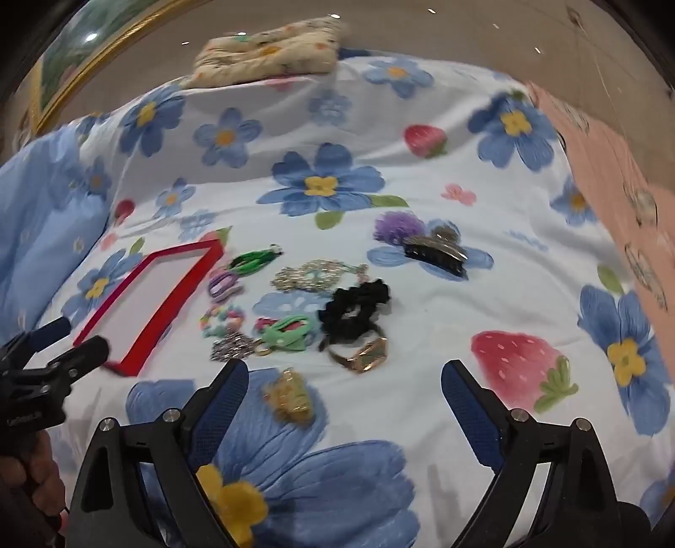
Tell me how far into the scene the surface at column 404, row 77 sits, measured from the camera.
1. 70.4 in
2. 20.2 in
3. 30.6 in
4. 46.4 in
2
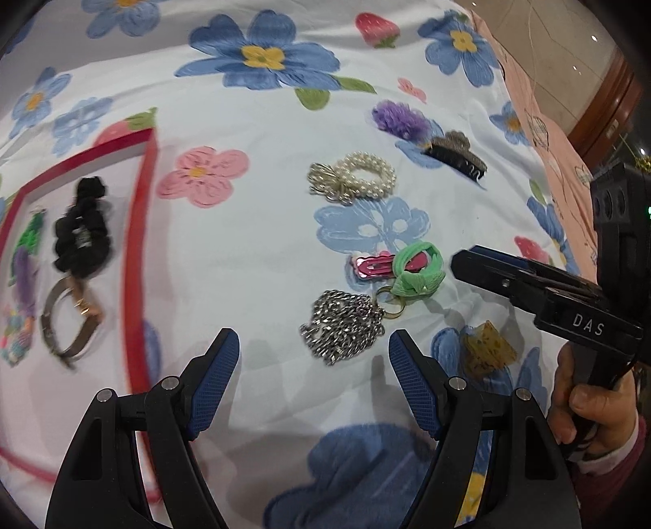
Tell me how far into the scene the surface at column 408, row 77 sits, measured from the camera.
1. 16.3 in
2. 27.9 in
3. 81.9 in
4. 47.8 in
1
